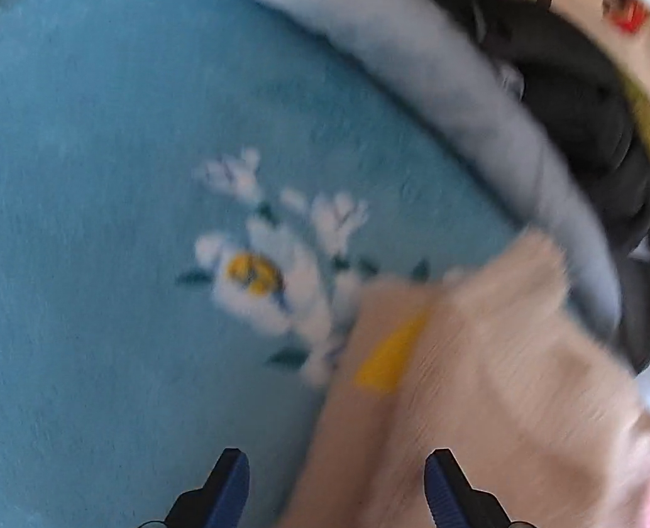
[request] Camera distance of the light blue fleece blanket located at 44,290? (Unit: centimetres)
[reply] The camera sees the light blue fleece blanket located at 44,290 at a depth of 11.7 cm.
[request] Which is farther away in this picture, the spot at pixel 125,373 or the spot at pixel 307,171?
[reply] Depth comparison of the spot at pixel 125,373 and the spot at pixel 307,171: the farther is the spot at pixel 307,171.
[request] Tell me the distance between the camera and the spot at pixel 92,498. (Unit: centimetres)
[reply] The spot at pixel 92,498 sits 10.5 cm from the camera.
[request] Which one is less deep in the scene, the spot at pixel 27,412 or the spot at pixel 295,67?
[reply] Between the spot at pixel 27,412 and the spot at pixel 295,67, the one closer to the camera is the spot at pixel 27,412.
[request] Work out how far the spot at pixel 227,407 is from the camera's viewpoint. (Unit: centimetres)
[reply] The camera sees the spot at pixel 227,407 at a depth of 14.2 cm.
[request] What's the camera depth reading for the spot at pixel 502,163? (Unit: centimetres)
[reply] From the viewpoint of this photo, the spot at pixel 502,163 is 24.5 cm away.
